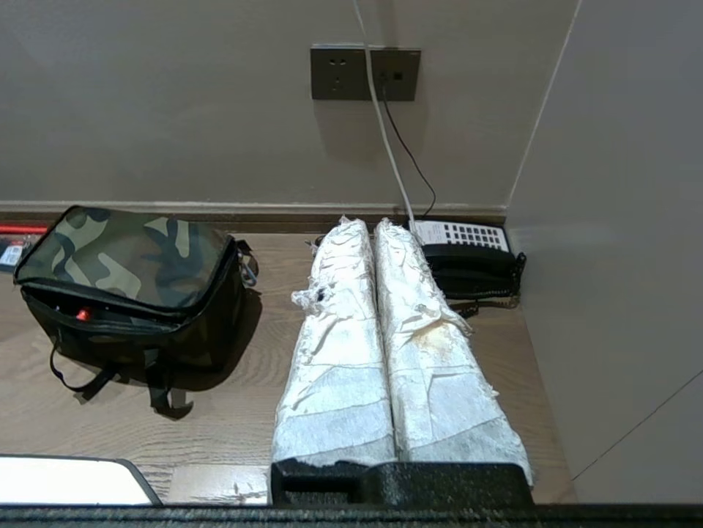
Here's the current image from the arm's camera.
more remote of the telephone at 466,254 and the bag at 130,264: the telephone
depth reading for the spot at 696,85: 0.48 m
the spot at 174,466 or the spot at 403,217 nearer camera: the spot at 174,466
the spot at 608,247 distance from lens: 0.64 m
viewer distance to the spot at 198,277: 0.73 m
